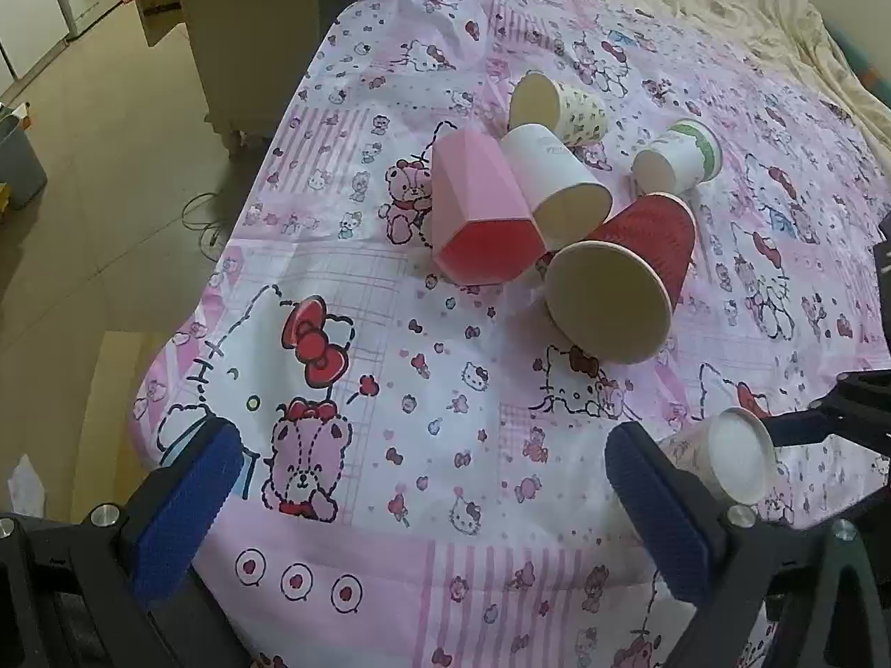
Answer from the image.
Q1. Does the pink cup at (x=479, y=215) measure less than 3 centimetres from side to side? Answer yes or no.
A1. No.

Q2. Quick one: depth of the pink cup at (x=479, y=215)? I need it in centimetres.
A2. The pink cup at (x=479, y=215) sits about 23.3 centimetres away.

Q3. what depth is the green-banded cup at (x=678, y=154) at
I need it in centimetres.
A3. I'd estimate 33.0 centimetres.

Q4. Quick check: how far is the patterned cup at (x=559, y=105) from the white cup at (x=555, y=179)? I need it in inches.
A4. Around 3.7 inches.

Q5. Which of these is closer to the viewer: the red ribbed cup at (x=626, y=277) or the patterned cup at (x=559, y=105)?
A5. The red ribbed cup, by the look of it.

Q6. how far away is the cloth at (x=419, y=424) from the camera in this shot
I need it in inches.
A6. Approximately 8.7 inches.

